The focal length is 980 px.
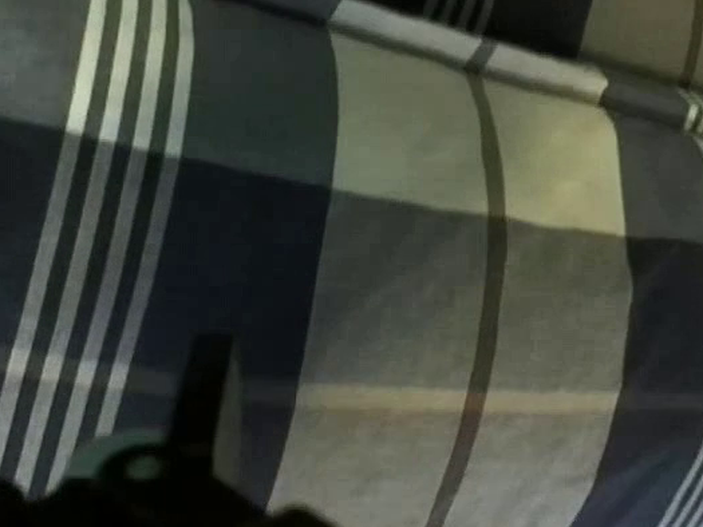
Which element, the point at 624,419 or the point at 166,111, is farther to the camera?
the point at 624,419

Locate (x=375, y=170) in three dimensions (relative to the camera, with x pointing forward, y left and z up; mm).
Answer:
(367, -9, 35)

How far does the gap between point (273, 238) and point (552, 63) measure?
0.575 feet

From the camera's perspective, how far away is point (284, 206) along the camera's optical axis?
0.345 meters

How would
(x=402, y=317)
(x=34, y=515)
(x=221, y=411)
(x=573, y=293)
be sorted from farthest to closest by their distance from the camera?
(x=573, y=293)
(x=402, y=317)
(x=221, y=411)
(x=34, y=515)

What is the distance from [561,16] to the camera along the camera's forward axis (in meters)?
0.544

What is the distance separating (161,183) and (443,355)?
131 millimetres

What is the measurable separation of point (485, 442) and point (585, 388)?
5.5 cm

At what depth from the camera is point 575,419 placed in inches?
16.64

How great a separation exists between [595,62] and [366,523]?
306 millimetres

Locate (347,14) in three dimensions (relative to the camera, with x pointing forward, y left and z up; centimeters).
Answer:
(38.2, 0.2, 9.8)

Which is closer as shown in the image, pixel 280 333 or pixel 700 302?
pixel 280 333

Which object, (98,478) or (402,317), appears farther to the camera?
(402,317)

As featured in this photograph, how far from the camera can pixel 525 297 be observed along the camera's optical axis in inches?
15.87

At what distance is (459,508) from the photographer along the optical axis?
0.405 metres

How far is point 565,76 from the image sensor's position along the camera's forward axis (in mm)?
449

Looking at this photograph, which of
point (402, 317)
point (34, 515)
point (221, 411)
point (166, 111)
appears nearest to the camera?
point (34, 515)

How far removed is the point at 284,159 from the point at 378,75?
0.061 metres

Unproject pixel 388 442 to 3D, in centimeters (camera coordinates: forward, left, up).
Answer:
(37.6, -1.4, -6.8)

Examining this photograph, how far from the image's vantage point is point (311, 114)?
355 millimetres

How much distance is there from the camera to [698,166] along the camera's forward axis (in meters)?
0.480

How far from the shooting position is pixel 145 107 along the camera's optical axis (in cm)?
32.0
